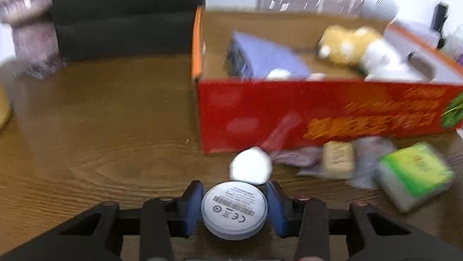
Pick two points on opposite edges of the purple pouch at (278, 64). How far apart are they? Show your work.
Physical size ≈ 11.5 cm
Endpoints: (227, 52), (312, 73)
Size in the image = √((312 - 227)² + (73 - 52)²) = 88 px
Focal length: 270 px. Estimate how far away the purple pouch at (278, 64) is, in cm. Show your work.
Depth = focal length · physical size / size in the image = 270 · 11.5 / 88 = 35.3 cm
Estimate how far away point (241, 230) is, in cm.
12.8
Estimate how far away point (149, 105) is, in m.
0.280
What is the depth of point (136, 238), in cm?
15.1
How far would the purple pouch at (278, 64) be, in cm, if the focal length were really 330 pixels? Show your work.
Depth = focal length · physical size / size in the image = 330 · 11.5 / 88 = 43.1 cm
